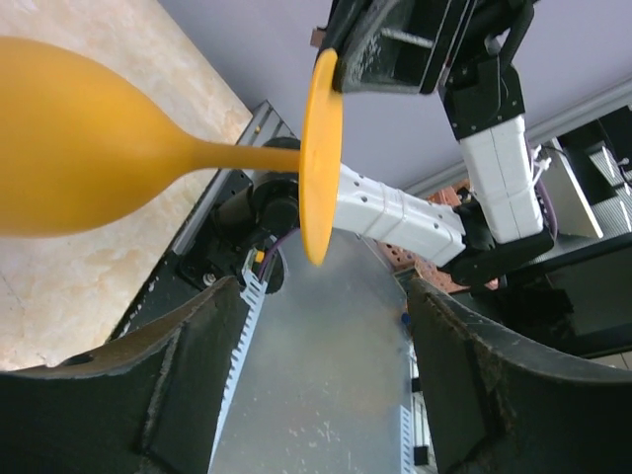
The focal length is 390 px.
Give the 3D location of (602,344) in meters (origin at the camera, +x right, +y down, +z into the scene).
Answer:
(2.496, 0.943, 3.377)

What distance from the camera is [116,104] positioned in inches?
5.33

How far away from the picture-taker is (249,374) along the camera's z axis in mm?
409

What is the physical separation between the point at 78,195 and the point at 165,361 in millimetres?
84

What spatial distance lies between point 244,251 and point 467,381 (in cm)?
38.9

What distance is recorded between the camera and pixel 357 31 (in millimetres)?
139

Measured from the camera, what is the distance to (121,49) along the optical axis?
0.447 m

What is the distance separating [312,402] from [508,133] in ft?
1.202

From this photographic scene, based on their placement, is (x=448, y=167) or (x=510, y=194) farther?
(x=448, y=167)

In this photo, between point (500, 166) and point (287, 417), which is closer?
point (500, 166)

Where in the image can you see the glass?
(89, 147)

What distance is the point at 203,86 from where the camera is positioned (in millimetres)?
555

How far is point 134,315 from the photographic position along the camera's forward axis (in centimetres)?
33.5

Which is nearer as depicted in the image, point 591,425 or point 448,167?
point 591,425

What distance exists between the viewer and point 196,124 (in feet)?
1.659

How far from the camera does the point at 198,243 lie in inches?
16.45

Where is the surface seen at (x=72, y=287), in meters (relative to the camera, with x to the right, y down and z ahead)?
(-0.197, 0.040, 0.303)

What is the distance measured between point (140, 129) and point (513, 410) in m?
0.138
